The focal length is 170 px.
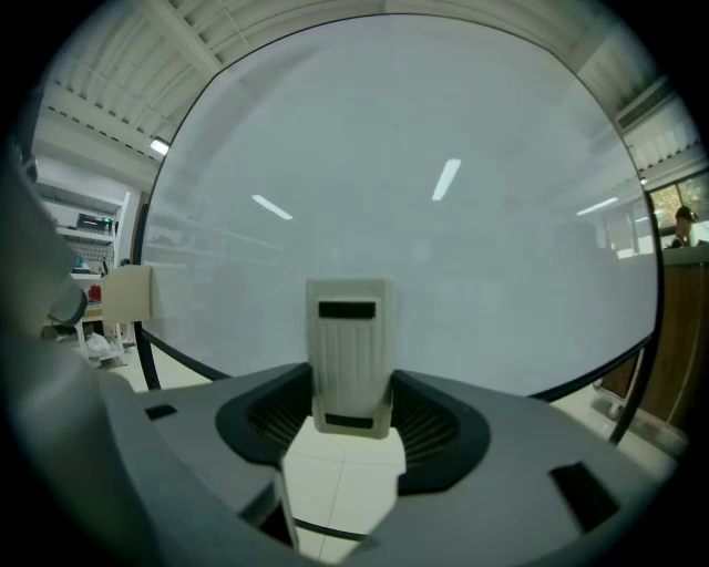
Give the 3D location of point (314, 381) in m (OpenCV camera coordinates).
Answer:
(-0.023, 0.062, 0.093)

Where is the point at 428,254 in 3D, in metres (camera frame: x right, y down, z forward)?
(0.080, -0.028, 0.168)

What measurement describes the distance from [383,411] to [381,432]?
16 mm

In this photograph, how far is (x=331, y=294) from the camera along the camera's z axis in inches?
3.58

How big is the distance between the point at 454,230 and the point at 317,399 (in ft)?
0.65

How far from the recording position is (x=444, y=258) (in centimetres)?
16.5

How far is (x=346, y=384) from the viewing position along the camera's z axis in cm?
8.8

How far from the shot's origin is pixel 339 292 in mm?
90

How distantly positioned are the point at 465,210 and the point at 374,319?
168 millimetres

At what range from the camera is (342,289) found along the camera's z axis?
90mm

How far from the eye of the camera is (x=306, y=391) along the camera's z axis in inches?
3.55

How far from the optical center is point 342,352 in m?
0.09

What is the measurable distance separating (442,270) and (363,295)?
0.12 metres

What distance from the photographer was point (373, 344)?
85 mm

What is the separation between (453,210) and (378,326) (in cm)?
16.0

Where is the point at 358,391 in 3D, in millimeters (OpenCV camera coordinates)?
(3, 63, 86)

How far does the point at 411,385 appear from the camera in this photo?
0.226ft
